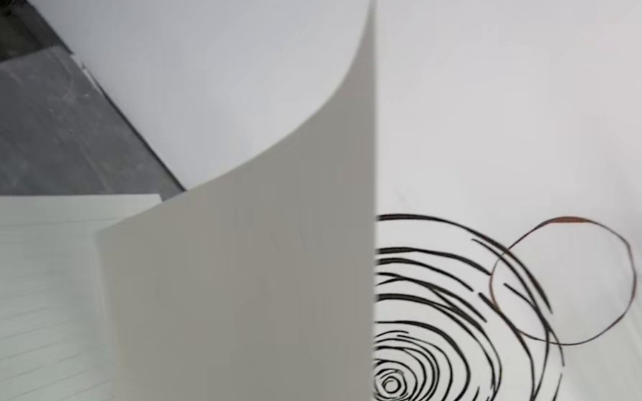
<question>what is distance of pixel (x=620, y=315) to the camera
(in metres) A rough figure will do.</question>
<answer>About 0.38 metres.</answer>
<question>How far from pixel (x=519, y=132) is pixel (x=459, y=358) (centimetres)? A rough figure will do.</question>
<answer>Estimated: 21 centimetres.</answer>
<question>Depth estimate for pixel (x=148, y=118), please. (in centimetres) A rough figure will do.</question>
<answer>About 40 centimetres from the camera.</answer>
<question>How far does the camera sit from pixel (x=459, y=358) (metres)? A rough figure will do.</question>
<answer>It's about 0.44 metres away.</answer>
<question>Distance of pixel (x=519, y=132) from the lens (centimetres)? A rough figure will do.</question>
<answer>It's 35 centimetres away.</answer>
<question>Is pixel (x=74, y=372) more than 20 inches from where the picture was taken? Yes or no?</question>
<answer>no</answer>
